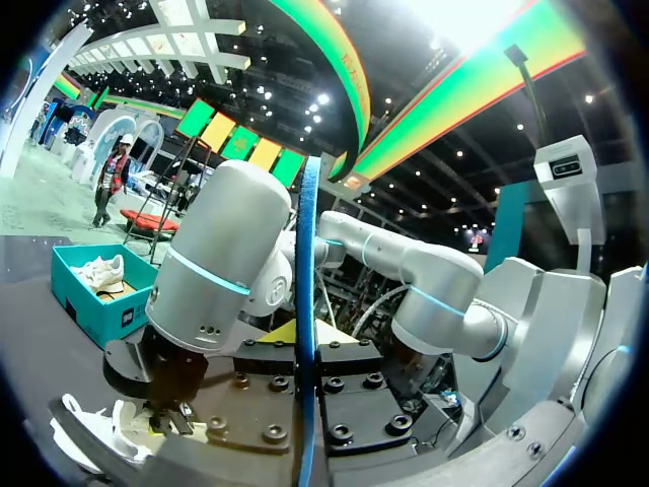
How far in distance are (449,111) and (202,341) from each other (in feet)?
14.619

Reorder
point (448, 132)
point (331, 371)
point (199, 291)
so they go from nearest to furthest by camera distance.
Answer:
point (331, 371) → point (199, 291) → point (448, 132)

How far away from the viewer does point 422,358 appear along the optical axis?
9.356 feet

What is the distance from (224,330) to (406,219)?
23.914 ft

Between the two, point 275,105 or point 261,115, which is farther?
point 261,115

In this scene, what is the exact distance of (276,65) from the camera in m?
3.730

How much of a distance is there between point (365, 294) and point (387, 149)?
160.59 inches

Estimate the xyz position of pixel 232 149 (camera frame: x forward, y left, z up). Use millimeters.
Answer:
(6288, 2813, 3101)

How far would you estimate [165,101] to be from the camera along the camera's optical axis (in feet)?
16.717

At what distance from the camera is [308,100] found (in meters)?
4.652

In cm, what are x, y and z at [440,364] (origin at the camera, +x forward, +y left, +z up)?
(153.3, -115.8, -114.4)

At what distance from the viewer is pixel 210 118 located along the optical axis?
5435 millimetres

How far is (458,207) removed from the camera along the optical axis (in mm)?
5714

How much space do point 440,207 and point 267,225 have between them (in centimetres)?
739.1

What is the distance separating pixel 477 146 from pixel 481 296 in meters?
4.970

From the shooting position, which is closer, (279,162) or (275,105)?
(275,105)

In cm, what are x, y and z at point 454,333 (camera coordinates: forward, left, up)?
(28.7, -23.4, -15.4)

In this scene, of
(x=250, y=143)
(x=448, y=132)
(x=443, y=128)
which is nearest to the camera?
(x=443, y=128)

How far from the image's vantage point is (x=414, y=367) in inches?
109.94

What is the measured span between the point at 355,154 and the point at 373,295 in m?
4.517

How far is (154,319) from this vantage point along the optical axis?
0.471ft

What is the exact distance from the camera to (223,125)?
5727 millimetres

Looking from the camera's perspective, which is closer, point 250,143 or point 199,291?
point 199,291
